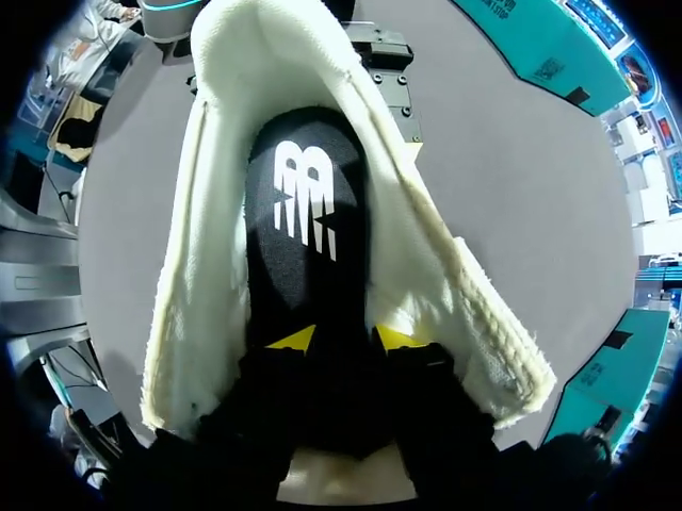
The distance from the camera to the insole seen at (309, 203) is 10cm.
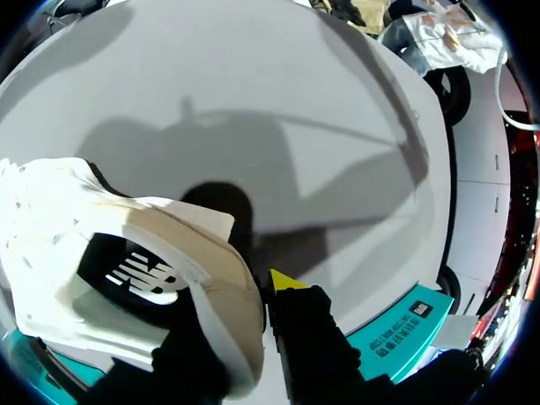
The distance from the camera to point (147, 109) is 14cm.
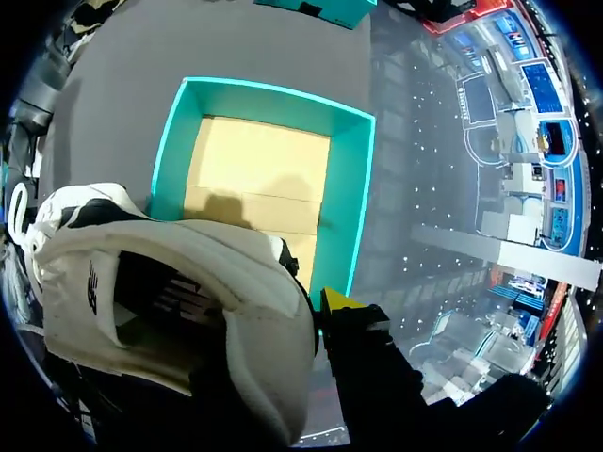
The distance from the camera to point (418, 323) is 59cm.
